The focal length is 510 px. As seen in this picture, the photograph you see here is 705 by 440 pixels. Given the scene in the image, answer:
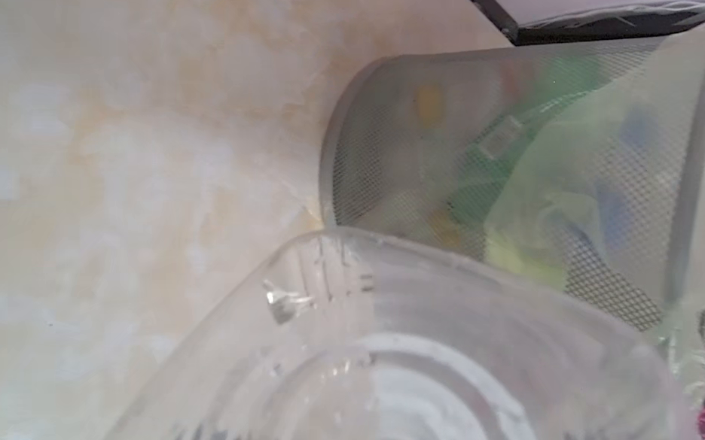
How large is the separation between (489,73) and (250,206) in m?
0.207

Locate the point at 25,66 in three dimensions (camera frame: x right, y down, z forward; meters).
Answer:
(-0.171, -0.077, 0.267)

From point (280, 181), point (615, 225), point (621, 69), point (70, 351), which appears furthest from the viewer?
point (280, 181)

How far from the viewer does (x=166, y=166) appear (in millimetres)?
336

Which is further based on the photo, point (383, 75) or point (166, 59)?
point (383, 75)

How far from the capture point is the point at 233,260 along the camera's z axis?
0.392m

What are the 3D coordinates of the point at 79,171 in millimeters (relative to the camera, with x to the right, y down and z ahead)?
(-157, -28, 298)

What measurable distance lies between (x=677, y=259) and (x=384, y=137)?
0.732ft

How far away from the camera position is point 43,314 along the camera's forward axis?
0.300 m

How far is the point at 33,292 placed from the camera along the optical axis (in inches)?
11.59

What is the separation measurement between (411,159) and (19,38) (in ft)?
0.826

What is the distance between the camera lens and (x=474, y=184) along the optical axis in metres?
0.339

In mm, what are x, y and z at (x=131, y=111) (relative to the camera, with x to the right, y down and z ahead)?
(-135, -64, 312)

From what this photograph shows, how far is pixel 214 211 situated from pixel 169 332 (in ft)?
0.272

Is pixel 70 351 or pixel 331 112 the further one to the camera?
pixel 331 112

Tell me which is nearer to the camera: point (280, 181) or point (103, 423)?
point (103, 423)

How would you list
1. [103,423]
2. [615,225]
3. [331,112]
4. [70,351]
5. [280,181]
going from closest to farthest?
[615,225]
[70,351]
[103,423]
[280,181]
[331,112]

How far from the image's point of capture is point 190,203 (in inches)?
13.96

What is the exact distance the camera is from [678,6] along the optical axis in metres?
0.596

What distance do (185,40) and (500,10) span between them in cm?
49.2

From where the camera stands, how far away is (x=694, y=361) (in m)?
0.239

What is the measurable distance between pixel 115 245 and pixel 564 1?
61.5 centimetres

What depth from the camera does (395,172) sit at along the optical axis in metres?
0.385
